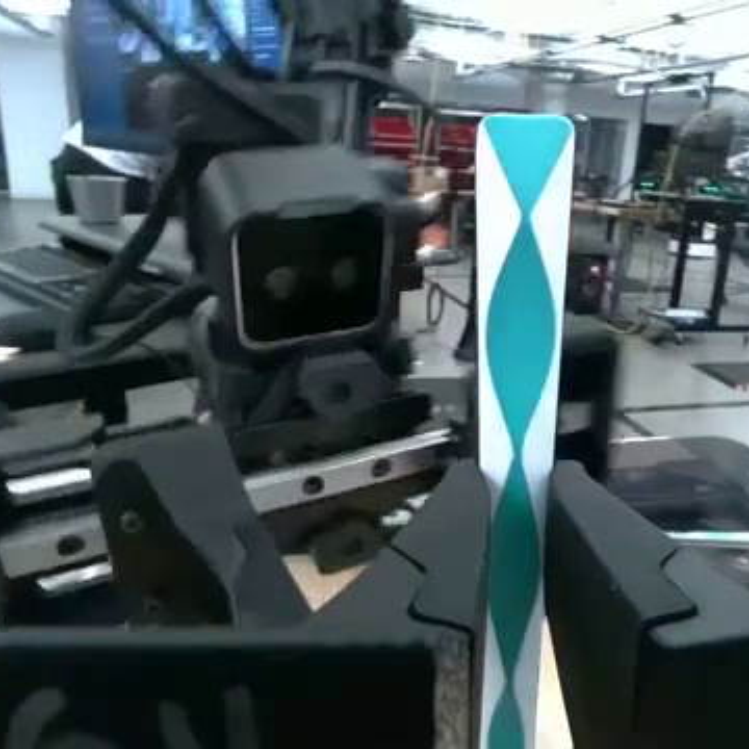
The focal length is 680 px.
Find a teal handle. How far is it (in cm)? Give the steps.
Location: (519, 313)
Edge pixels: (477, 431), (556, 431)
Apparent span = 556 - 477 = 79 px
Physical span ≈ 1.2 cm
Depth = focal length * physical span / apparent span = 680 * 1.2 / 79 = 10.3 cm
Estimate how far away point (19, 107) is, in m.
4.31
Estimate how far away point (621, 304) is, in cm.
493.9
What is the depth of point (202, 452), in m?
0.16
